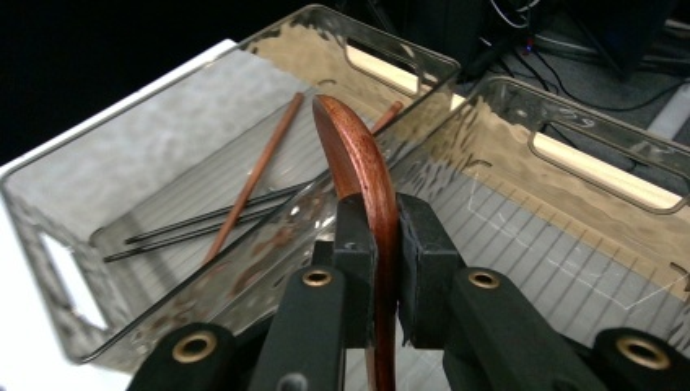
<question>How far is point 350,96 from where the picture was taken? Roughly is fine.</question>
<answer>34 centimetres</answer>
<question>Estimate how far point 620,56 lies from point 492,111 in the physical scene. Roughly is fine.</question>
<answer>125 centimetres</answer>
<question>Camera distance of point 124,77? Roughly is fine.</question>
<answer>56 centimetres</answer>
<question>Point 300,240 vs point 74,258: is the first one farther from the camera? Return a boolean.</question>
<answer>false</answer>
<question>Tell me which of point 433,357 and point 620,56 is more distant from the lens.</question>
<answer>point 620,56</answer>
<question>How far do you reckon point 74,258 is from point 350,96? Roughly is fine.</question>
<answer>25 centimetres</answer>
